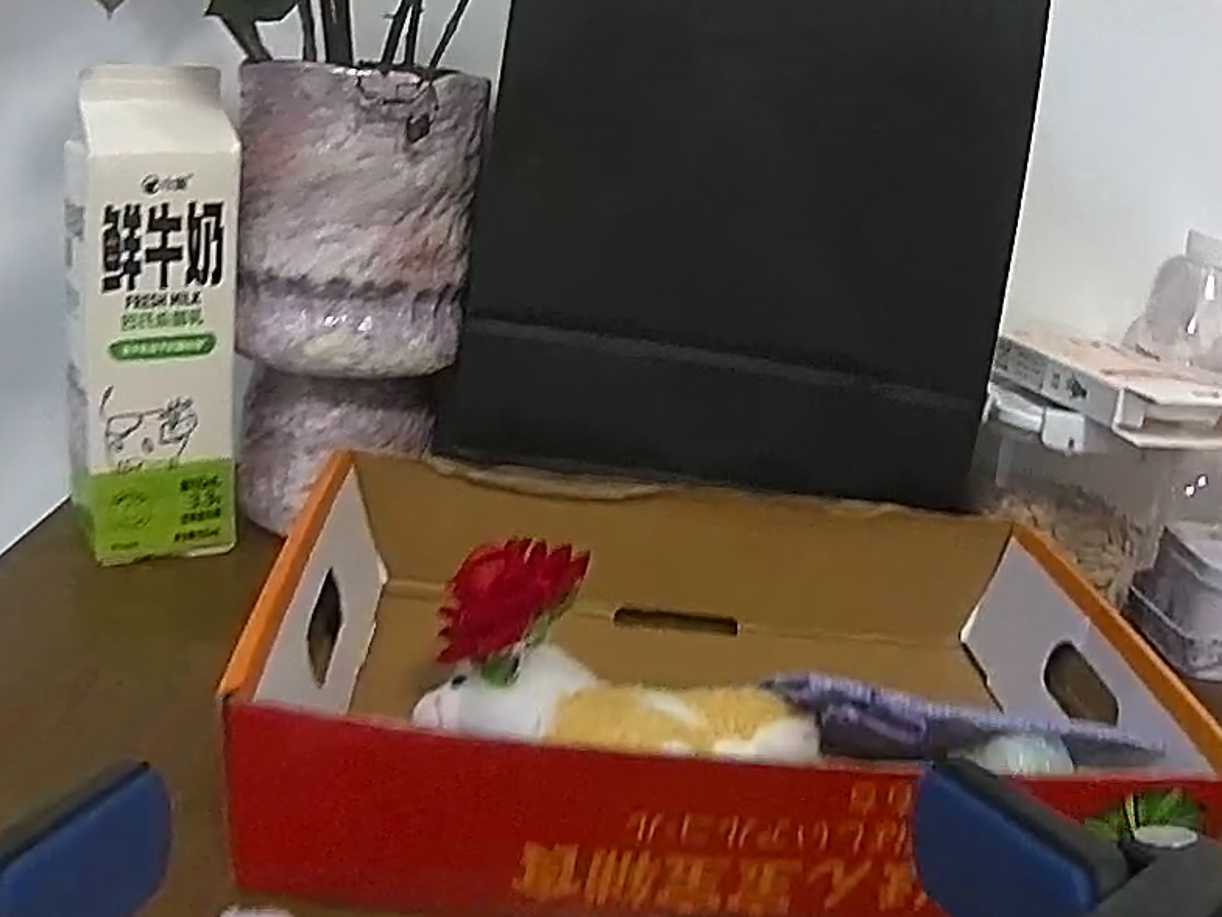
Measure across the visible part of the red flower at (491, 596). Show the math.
True span: about 3.8 cm
Endpoints: (456, 571), (545, 637)
Apparent span = sqrt((545 - 456)^2 + (637 - 571)^2) = 111 px
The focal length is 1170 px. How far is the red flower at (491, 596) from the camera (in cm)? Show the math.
Distance = focal length * true span / apparent span = 1170 * 3.8 / 111 = 40.1 cm
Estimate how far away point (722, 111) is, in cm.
51.1
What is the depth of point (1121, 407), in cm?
50.0
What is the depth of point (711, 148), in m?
0.516
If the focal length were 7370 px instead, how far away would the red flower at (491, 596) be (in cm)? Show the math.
Distance = focal length * true span / apparent span = 7370 * 3.8 / 111 = 252.3 cm
